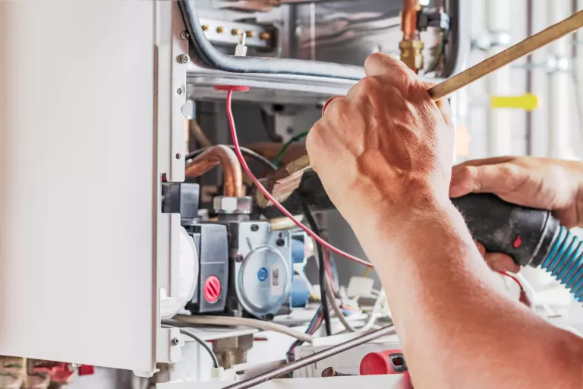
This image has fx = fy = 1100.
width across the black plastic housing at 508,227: 5 cm
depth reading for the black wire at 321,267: 114 cm
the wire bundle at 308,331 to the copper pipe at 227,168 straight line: 18 cm
